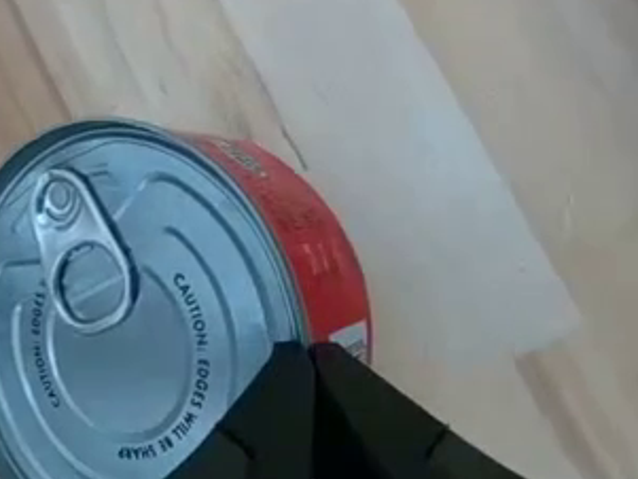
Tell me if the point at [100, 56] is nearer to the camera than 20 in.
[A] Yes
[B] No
A
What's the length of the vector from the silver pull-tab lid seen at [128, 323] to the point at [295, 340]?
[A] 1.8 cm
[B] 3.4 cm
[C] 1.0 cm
B
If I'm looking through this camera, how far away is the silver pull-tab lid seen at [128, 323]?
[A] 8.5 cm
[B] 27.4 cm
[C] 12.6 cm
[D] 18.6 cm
C
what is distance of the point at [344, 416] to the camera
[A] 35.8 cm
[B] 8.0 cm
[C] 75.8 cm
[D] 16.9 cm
B
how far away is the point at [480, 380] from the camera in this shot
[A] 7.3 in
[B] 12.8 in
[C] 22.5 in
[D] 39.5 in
A
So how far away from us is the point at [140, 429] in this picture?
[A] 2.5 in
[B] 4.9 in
B
